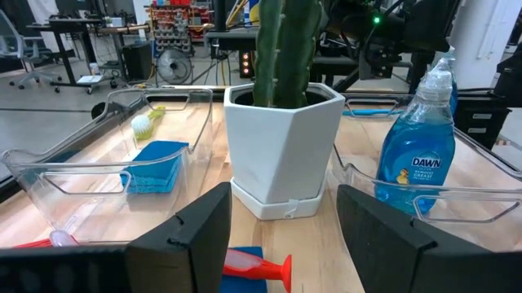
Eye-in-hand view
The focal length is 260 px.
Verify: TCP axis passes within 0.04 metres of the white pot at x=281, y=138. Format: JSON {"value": true}
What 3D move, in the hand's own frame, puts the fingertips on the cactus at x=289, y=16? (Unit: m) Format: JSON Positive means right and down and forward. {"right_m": 0.013, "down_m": -0.087, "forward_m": 0.170}
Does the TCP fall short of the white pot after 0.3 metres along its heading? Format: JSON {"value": false}
